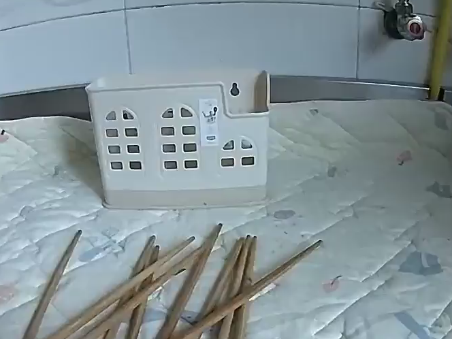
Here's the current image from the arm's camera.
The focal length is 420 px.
1. Distance of the cream plastic utensil holder from the lens? No need to be exact. Reply in plain English.
About 435 millimeters.
2. how wide the cream plastic utensil holder is? No need to be exact. Reply in plain English.
About 187 millimeters.
